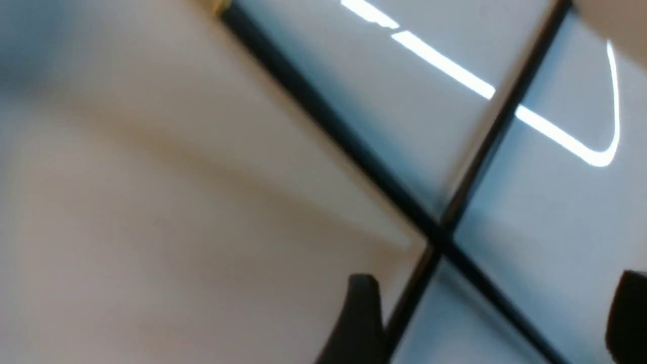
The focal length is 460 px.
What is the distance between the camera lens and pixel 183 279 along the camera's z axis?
0.462ft

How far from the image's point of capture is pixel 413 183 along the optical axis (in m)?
0.14

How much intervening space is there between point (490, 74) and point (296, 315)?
9.6 cm

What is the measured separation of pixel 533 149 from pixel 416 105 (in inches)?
1.61

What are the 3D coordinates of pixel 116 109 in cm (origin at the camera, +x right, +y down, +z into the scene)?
(-5.9, -2.2, 12.5)

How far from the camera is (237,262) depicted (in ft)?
0.47

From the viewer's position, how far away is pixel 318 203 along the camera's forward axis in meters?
0.14

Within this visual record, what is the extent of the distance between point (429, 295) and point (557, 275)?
4.5cm

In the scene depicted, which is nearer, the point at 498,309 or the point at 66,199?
the point at 66,199

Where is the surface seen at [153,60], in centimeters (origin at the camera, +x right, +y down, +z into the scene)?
(-4.8, -3.5, 12.3)

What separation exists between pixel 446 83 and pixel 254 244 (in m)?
0.07

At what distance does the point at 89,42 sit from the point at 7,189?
1.85 inches

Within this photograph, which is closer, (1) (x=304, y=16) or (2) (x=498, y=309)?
(1) (x=304, y=16)

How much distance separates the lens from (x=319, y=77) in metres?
0.13

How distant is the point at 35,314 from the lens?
13.7 cm

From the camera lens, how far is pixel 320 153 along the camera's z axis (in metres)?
0.14

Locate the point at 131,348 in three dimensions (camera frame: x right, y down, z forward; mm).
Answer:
(-63, 50, 145)

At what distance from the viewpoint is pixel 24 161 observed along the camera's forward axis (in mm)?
125

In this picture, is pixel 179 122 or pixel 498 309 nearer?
pixel 179 122

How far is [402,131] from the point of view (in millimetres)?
137

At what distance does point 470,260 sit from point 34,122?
0.14 meters
